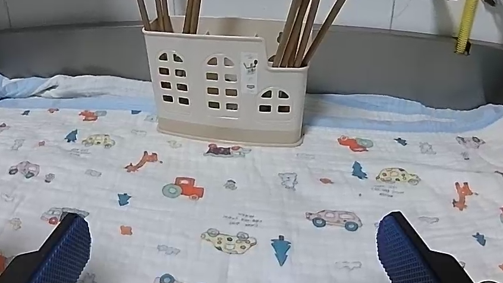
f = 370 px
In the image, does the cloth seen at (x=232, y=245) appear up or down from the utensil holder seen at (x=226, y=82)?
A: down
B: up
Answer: A
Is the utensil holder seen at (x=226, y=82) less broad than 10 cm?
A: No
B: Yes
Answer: A
